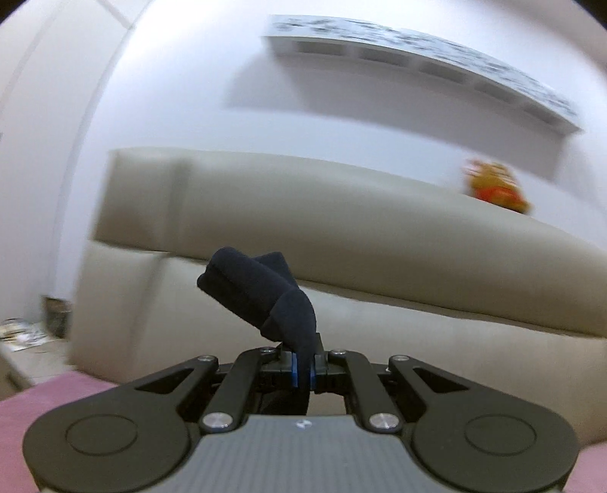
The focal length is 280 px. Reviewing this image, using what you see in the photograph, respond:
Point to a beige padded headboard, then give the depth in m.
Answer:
(379, 246), 0.597 m

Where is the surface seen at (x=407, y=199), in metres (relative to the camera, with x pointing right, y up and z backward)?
(0.232, 0.108, -0.610)

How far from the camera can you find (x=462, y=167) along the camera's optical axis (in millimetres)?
796

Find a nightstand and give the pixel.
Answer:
(42, 362)

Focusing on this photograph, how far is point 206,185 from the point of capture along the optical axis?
2.152 feet

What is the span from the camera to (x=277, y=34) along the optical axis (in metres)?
0.801

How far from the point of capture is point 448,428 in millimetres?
51

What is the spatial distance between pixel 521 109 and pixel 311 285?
1020 millimetres

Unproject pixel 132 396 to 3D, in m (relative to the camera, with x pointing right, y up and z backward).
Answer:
(-0.046, -0.039, -0.060)

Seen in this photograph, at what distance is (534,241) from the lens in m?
0.586

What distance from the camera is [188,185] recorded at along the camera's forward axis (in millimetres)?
664

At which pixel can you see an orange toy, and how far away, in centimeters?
(494,185), 72.5 centimeters

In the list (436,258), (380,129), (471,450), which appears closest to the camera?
(471,450)

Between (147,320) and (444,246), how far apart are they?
73.3 centimetres

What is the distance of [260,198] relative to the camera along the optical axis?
63.2cm

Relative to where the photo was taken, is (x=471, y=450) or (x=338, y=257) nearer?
(x=471, y=450)

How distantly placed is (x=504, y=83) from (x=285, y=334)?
110.3 cm

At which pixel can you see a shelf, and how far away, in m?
(417, 56), 0.744 m

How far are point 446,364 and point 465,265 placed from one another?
228 millimetres

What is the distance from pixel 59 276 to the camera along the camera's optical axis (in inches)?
38.56

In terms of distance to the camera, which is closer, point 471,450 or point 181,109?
point 471,450
